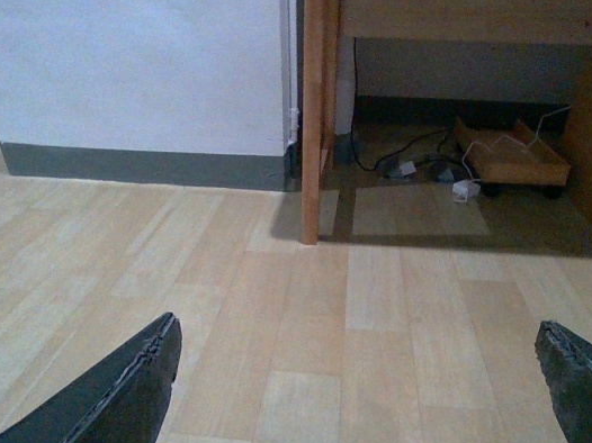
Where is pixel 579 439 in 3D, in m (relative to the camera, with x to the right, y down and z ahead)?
(0.055, 0.042, 0.082)

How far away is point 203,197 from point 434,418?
892mm

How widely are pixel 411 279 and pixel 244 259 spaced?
0.378m

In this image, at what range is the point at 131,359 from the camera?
0.268 feet

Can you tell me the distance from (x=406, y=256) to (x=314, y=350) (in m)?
0.373

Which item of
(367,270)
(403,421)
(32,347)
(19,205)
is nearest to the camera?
(403,421)

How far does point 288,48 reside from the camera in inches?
46.08

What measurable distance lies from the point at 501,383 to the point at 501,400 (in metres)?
0.036

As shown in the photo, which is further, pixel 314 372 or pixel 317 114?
pixel 317 114

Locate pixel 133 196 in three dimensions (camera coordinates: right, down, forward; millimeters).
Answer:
(-468, -72, 1321)

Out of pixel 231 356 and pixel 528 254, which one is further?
pixel 528 254

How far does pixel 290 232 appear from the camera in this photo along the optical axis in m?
1.147

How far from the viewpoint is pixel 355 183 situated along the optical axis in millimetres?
1407

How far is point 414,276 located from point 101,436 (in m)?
0.961

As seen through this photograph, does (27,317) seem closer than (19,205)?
Yes

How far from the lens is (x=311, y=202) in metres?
1.045

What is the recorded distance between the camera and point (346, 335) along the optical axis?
0.823 metres

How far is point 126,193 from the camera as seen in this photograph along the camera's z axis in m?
1.328

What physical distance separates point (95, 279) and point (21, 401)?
312 mm

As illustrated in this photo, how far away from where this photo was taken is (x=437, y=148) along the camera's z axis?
5.459 ft

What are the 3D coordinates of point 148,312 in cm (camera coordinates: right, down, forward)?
(-28.9, 17.8, 88.5)

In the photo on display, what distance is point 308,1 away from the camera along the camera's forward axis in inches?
33.46

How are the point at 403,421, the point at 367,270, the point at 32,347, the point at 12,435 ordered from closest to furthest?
the point at 12,435 < the point at 403,421 < the point at 32,347 < the point at 367,270
